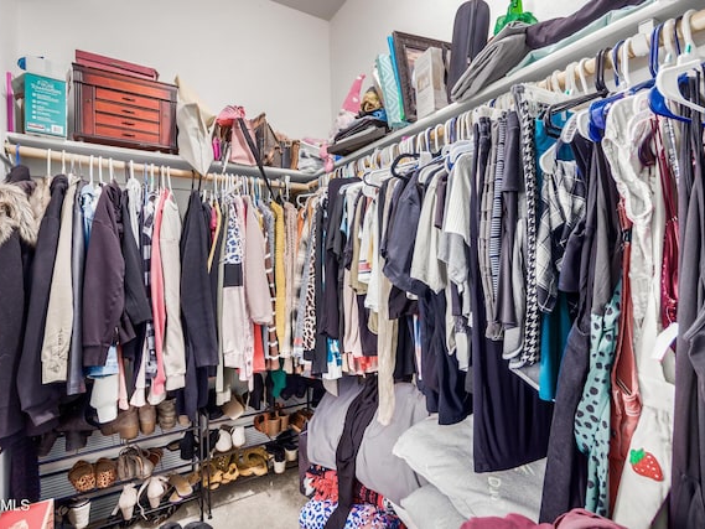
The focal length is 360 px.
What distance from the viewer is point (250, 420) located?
8.24 feet

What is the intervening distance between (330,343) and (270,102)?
197 cm

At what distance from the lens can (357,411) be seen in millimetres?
1847

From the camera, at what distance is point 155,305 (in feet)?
5.08

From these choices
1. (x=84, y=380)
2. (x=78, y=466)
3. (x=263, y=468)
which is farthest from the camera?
(x=263, y=468)

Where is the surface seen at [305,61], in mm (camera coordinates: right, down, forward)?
(-386, -1637, 2861)

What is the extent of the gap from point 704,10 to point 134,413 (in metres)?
2.49

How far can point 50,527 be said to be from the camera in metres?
1.16

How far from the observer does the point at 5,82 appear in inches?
58.7

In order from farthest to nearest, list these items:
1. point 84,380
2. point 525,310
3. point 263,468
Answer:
point 263,468, point 84,380, point 525,310

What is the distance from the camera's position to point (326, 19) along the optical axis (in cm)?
294

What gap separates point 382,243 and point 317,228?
1.84 ft

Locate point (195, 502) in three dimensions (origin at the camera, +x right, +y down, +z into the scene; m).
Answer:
(-0.92, 1.39, 2.04)

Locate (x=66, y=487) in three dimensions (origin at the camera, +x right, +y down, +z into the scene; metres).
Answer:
(-1.55, 1.21, 1.87)

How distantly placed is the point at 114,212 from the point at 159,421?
1.14m

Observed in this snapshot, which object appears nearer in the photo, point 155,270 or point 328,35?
point 155,270

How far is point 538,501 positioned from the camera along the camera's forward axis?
1.09m

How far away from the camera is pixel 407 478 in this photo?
151cm

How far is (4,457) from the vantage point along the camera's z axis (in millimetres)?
1361

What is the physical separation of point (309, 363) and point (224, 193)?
1.03 metres

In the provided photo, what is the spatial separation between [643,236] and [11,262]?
72.9 inches

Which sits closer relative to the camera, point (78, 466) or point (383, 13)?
point (78, 466)

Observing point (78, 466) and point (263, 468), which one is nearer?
point (78, 466)
